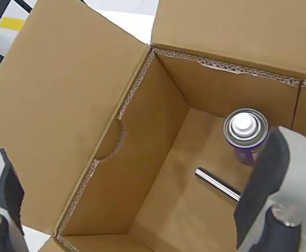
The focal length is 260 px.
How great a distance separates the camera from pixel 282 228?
2.89 inches

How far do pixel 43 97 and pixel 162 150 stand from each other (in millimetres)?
194

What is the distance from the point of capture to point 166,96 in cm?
34.3

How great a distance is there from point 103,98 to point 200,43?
0.11 meters

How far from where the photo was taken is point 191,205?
36.8 cm

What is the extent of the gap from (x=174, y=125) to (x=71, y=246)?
8.28 inches

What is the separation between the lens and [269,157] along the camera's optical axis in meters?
0.09

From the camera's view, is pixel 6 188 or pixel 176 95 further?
pixel 176 95

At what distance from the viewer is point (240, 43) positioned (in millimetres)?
227

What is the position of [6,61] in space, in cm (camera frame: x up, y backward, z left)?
(5.7, -23.1, 13.6)

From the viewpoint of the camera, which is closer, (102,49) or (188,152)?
(102,49)

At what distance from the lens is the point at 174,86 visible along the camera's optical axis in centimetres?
34.9

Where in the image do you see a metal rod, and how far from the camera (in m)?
(221, 184), 0.351 m

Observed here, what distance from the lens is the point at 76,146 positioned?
26.2 cm

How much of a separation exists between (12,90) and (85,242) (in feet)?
0.57

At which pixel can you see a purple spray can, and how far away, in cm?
[247,138], 26.4 cm

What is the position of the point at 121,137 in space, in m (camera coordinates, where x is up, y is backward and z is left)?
(-0.016, -0.292, 0.037)

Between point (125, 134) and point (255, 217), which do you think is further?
point (125, 134)

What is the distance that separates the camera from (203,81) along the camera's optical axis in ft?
1.00
